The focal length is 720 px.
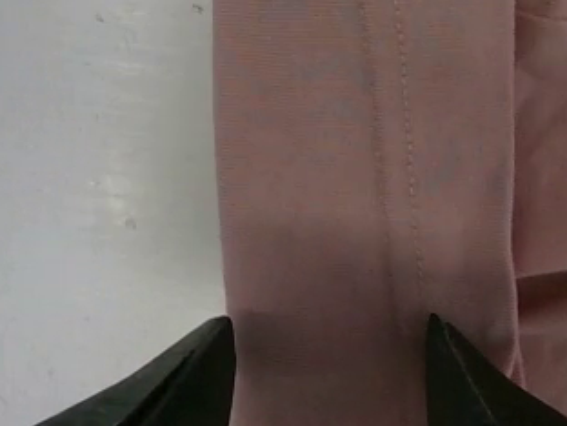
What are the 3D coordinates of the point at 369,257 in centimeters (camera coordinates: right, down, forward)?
(1.7, 0.9, 14.2)

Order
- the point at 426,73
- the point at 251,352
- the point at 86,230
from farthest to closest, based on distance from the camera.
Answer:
the point at 86,230 > the point at 251,352 > the point at 426,73

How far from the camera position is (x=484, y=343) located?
0.472ft

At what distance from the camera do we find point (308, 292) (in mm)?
147

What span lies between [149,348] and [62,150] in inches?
2.04

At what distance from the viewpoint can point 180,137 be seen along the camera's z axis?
0.535ft

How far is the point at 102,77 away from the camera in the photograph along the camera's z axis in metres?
0.163

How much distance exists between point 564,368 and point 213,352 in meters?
0.077

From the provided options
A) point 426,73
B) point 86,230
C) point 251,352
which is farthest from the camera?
point 86,230

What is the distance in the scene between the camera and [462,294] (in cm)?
14.0

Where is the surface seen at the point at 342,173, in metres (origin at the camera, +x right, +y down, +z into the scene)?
(0.012, -0.008, 0.139)

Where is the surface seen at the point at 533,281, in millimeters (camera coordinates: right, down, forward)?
(52, 14, 144)

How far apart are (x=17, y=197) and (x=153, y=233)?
1.34 inches

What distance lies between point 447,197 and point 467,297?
0.070ft

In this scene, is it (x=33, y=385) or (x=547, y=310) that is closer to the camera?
(x=547, y=310)

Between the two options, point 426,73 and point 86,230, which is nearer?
point 426,73

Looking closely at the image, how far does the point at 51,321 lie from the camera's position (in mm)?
183

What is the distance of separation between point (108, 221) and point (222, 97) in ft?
0.158

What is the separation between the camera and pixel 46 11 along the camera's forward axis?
162mm

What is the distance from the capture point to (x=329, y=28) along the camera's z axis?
5.27 inches

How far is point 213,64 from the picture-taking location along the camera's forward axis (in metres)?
0.142
